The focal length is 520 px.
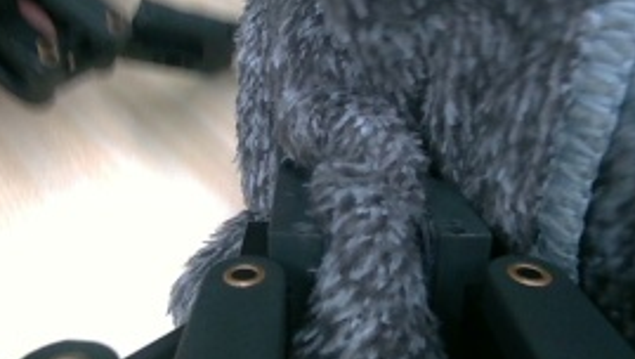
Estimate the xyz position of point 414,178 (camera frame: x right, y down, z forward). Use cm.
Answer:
(1.6, 0.0, 8.5)

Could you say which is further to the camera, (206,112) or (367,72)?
(206,112)

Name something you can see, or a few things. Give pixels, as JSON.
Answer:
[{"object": "cloth", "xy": [470, 55]}]

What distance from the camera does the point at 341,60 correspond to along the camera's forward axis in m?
0.093

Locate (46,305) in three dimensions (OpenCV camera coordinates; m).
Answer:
(-0.086, 0.040, 0.162)

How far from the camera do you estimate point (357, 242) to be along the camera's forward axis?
2.99 inches

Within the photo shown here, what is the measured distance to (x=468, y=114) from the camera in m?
0.087

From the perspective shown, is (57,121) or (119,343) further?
(57,121)

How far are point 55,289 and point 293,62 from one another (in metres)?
0.118

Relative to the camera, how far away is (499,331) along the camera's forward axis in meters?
0.066

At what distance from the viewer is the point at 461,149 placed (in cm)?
9.0

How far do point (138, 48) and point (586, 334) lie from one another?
0.141m

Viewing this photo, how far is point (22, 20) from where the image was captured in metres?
0.133

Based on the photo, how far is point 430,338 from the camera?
0.071m

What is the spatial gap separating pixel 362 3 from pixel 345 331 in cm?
5.3

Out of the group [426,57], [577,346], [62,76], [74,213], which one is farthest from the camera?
[74,213]

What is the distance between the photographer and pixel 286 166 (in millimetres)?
98

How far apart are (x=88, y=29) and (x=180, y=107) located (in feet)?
0.157
